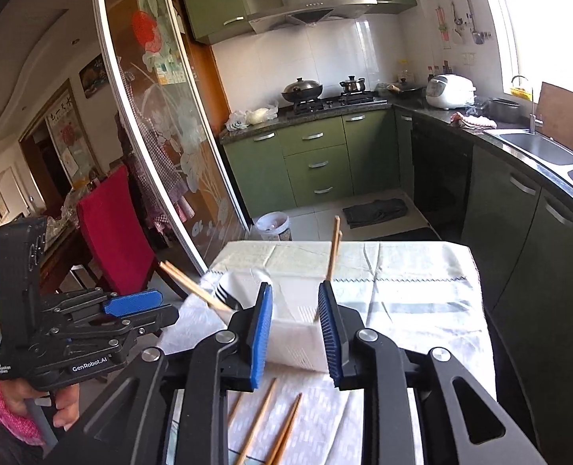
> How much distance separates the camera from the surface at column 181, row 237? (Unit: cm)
Estimated at 99.8 centimeters.
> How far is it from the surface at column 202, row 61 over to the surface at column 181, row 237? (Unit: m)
~1.507 meters
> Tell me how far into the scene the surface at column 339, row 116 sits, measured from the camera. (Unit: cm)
152.2 centimeters or so.
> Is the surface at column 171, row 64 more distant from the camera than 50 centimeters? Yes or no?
yes
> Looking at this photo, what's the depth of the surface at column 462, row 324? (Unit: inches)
Roughly 11.6 inches.
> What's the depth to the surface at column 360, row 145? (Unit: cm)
About 164.2 centimeters.
